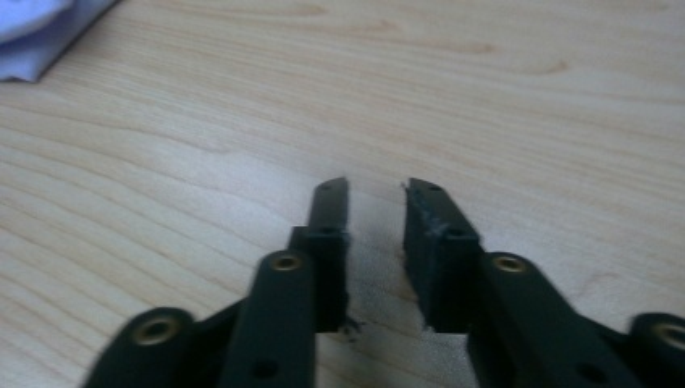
Estimate the camera's range to pixel (336, 371). Report lengths in millimetres. Reply in plain English.
=> I'd say 96 millimeters.
distance camera pixel (70, 76)
Report lengths in millimetres. Reply in plain English.
=> 154 millimeters, roughly.
Find the difference in distance from the camera, pixel (491, 36) versus pixel (196, 350). Report lengths in millimetres. Reply in plain English.
=> Pixel (491, 36) sits 109 millimeters further back.
Would pixel (217, 290) be more than 45 millimeters from the camera in this shot? Answer yes or no.
=> Yes.
How far away from the viewer does pixel (46, 23) sit? Report lengths in millimetres. Reply in plain English.
=> 141 millimeters from the camera.
Tell me the distance between pixel (46, 23) and pixel (196, 350). Report lengths in millimetres. Reply in plain English.
=> Roughly 156 millimeters in a straight line.
Tell me how far it is between pixel (491, 36) and pixel (238, 91). Report lengths in millimetres. Reply in plain English.
=> approx 123 millimeters
How far from the camera would you say pixel (238, 91) is? Report lengths in millimetres. Reply in plain English.
=> That's 150 millimeters.
